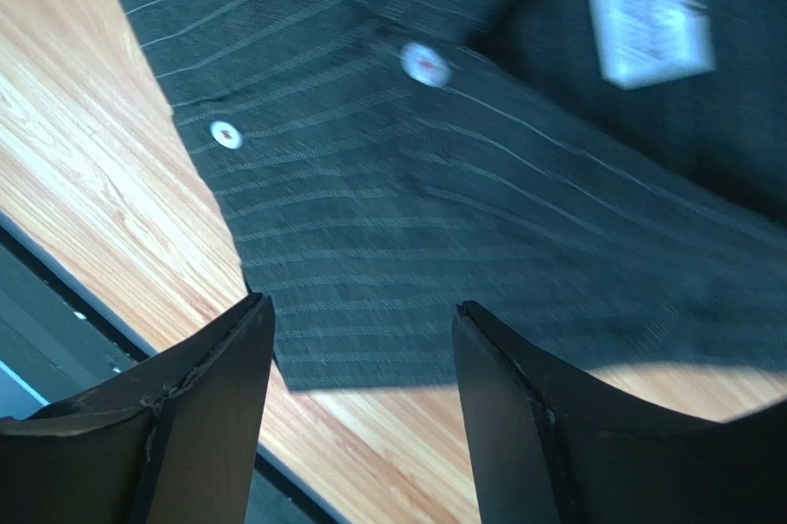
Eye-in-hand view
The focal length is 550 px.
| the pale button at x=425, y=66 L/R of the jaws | right |
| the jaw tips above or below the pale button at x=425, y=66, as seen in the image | below |
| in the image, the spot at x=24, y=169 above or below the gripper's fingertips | above |
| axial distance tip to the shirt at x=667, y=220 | 0.8 inches |
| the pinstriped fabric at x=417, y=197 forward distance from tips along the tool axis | 2.0 inches |
